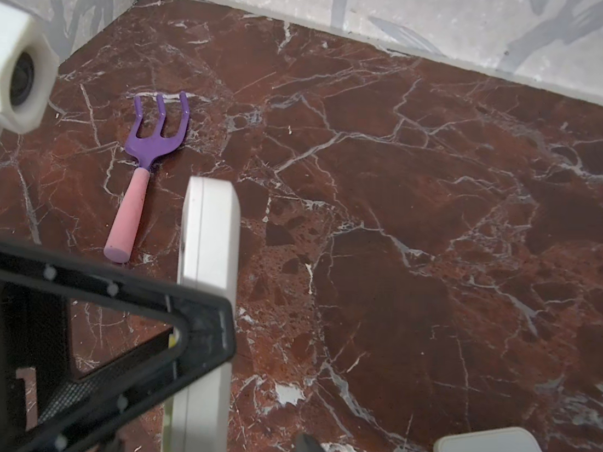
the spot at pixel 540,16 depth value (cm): 43
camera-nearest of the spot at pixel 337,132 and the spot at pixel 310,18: spot at pixel 337,132
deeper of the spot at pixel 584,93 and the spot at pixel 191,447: spot at pixel 584,93
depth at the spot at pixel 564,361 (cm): 30
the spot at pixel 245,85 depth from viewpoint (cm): 46
